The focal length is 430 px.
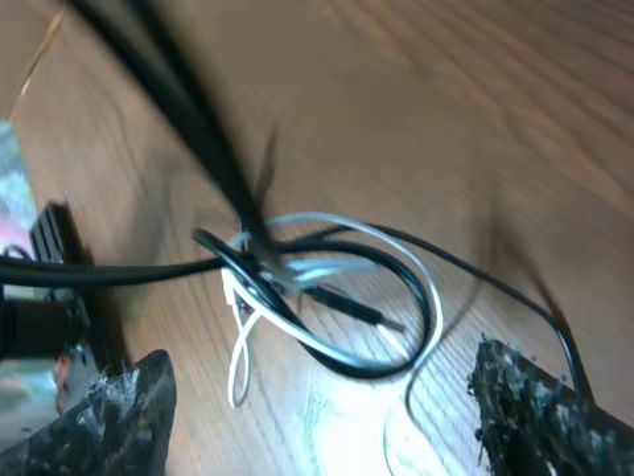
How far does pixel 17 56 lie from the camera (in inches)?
29.19

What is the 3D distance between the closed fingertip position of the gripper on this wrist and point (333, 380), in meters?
0.209

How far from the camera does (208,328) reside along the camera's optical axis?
1.223 feet

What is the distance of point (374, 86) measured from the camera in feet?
1.076

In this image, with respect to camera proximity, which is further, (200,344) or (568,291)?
(200,344)

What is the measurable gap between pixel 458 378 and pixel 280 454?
0.466 feet

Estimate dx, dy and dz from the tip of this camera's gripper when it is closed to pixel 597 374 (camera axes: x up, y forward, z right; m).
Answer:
(-0.034, 0.118, 0.141)

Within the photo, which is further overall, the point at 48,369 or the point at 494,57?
the point at 48,369

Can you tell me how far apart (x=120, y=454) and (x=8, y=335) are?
1.347 feet

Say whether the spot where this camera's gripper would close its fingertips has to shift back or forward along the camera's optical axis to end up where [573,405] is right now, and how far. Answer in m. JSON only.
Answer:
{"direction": "back", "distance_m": 0.028}

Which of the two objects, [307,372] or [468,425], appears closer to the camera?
[468,425]

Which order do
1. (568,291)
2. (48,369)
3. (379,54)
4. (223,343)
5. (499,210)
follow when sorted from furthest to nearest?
(48,369) → (223,343) → (379,54) → (499,210) → (568,291)

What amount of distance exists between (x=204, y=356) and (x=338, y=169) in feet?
0.642

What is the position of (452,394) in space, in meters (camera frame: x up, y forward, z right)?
(-0.091, 0.249, 0.079)

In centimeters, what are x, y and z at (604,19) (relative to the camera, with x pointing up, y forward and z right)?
(12.7, 24.7, 16.6)

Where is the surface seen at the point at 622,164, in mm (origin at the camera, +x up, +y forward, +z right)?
(39, 227, 162)

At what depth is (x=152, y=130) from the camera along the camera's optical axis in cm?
49.3

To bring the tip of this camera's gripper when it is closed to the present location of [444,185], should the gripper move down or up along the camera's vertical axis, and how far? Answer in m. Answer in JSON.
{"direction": "up", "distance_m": 0.068}

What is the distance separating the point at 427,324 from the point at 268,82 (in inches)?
10.33

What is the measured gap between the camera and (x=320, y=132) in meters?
0.349

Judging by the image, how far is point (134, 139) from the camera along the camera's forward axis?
0.513 meters

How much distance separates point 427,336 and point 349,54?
0.756ft

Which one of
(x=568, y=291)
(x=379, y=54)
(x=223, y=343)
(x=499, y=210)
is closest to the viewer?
(x=568, y=291)

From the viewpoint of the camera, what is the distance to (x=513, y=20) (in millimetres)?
277

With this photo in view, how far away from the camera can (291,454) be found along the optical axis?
0.300m

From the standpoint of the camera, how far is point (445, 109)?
0.955 ft

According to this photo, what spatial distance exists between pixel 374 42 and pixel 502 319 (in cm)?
22.9
